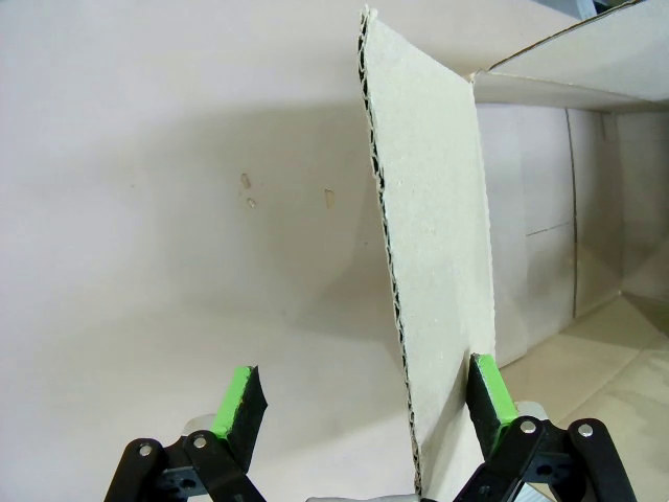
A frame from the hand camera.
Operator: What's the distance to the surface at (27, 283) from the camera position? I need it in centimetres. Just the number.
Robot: 19.1
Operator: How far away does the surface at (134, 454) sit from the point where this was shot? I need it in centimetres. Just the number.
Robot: 8.2
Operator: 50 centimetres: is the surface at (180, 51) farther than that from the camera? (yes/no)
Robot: No
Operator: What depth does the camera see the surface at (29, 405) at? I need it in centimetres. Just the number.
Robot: 19.7
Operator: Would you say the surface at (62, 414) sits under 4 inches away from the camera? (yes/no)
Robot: No
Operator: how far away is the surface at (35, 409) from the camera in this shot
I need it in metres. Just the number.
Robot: 0.199
